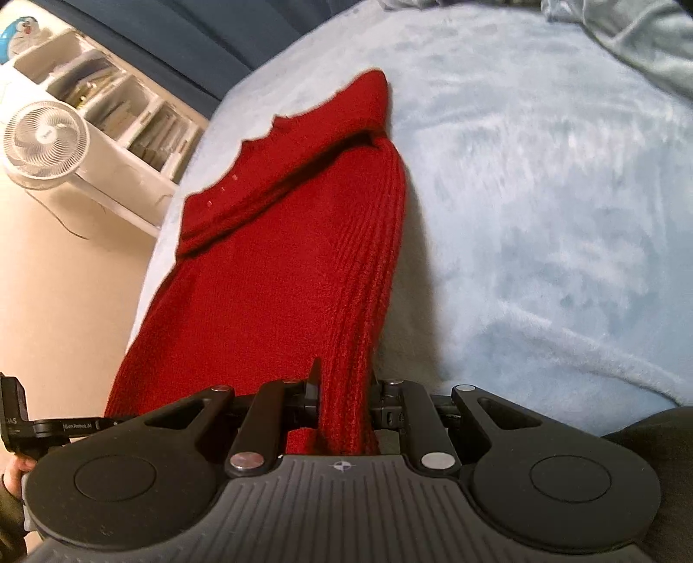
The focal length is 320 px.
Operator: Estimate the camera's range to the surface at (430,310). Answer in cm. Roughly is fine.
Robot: 21 centimetres.
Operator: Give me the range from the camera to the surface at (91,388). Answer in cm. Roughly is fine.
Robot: 81 centimetres or so.
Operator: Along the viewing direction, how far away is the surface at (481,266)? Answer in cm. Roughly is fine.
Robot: It's about 20 centimetres away.
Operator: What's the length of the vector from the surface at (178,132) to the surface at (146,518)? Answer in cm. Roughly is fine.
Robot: It's about 162 centimetres.
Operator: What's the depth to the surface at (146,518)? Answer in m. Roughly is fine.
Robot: The camera is 0.04 metres from the surface at (146,518).
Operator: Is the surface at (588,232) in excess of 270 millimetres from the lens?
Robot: No.
